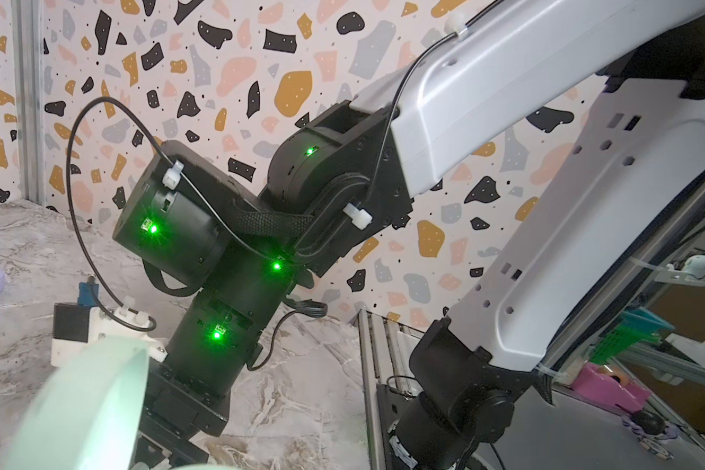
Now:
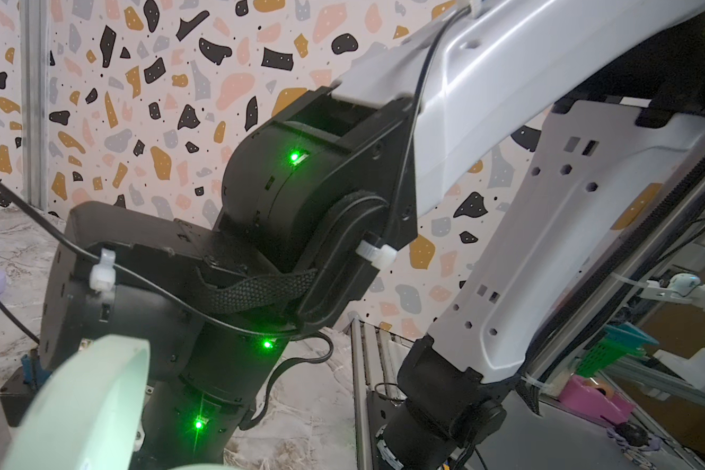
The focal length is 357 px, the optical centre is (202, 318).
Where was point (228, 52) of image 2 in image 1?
[228, 35]
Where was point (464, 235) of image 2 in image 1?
[475, 221]
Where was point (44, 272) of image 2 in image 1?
[43, 269]
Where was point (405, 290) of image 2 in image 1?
[413, 279]
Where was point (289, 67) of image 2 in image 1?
[292, 49]
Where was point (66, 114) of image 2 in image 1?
[62, 105]
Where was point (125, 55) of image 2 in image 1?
[121, 41]
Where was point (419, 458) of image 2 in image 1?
[433, 454]
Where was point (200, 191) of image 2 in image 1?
hidden
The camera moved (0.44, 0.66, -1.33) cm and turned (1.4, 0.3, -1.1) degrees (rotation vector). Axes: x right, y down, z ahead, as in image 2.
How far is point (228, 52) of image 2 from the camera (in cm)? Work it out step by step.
Same point in image 1: (228, 35)
Lens distortion: small, but non-square pixels can throw off triangulation
Depth: about 60.0 cm
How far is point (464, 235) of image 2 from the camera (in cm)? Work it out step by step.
Same point in image 1: (475, 221)
Lens distortion: small
Without the rotation = (475, 221) rotated by (-1.4, -0.3, 1.1) degrees = (472, 236)
Disparity in x = 472 - 464 = 8 px, too small to triangulate
Depth: about 59.2 cm
